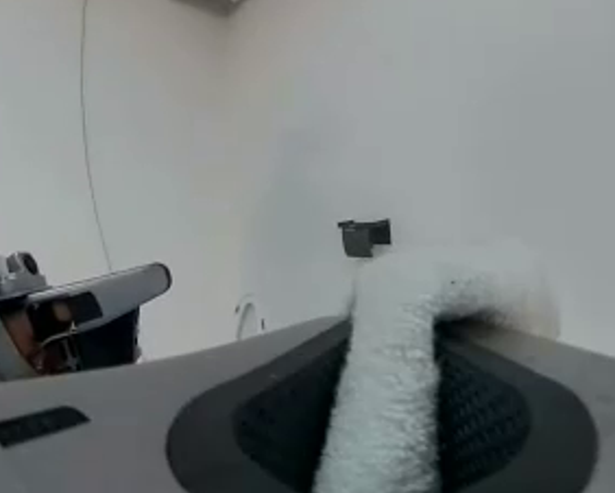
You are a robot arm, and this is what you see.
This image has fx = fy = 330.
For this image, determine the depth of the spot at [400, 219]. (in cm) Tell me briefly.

Estimated at 128 cm.

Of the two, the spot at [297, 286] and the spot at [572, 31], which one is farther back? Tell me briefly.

The spot at [297, 286] is the more distant one.

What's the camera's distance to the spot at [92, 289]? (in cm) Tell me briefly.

It's about 23 cm away.

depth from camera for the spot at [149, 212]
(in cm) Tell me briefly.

I'd say 195 cm.

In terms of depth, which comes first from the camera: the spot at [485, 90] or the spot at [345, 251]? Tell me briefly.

The spot at [485, 90] is nearer the lens.

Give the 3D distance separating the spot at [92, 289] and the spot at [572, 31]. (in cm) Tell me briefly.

~125 cm

